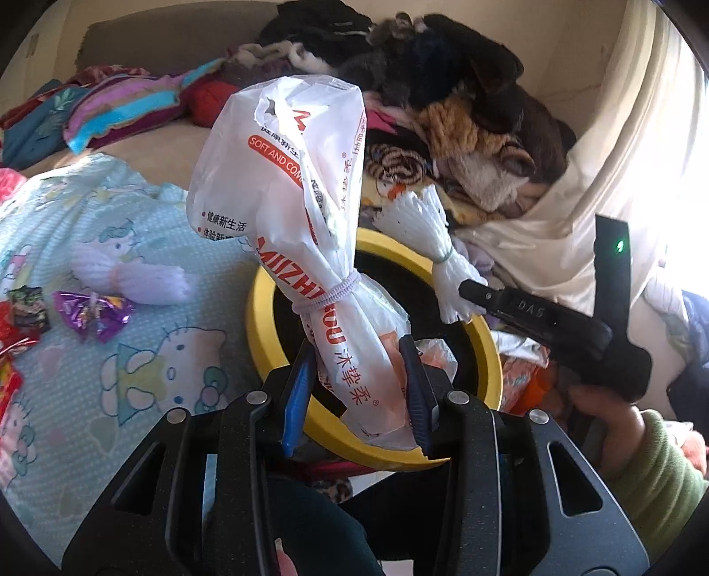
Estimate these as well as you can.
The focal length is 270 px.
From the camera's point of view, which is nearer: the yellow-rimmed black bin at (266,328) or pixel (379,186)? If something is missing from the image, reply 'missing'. the yellow-rimmed black bin at (266,328)
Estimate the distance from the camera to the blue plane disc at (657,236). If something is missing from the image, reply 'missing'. missing
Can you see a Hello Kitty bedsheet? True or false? true
